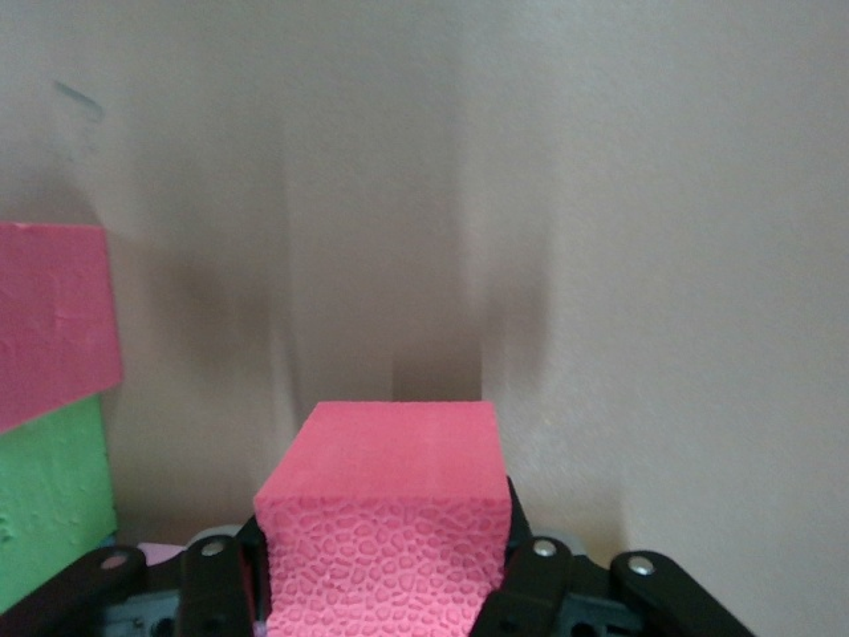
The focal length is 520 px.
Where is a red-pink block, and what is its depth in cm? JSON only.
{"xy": [385, 504], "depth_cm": 11.7}
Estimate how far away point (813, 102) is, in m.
0.165
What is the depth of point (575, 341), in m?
0.184
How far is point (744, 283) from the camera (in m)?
0.177
